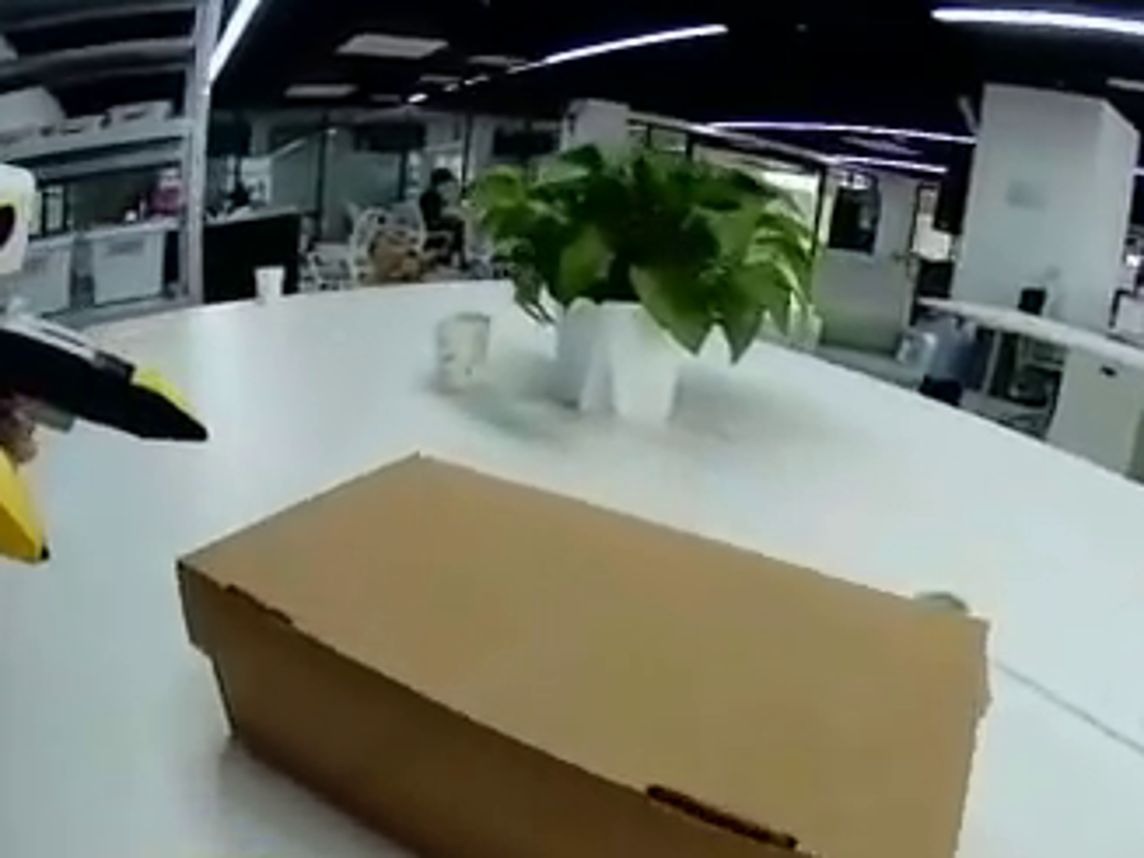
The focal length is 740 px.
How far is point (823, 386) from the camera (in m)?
1.060
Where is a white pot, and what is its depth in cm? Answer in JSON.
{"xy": [617, 351], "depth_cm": 75.6}
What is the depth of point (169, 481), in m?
0.523
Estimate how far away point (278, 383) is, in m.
0.803
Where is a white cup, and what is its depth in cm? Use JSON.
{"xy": [460, 341], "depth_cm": 82.2}
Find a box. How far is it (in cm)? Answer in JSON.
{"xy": [680, 744], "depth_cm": 20.0}
